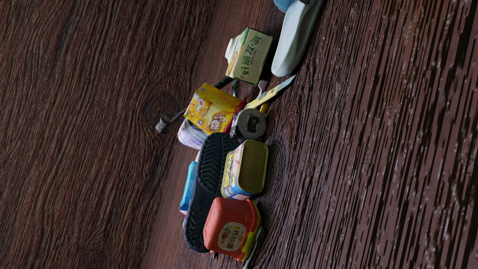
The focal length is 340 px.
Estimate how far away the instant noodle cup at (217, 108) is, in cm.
82.5
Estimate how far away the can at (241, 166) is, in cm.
63.4
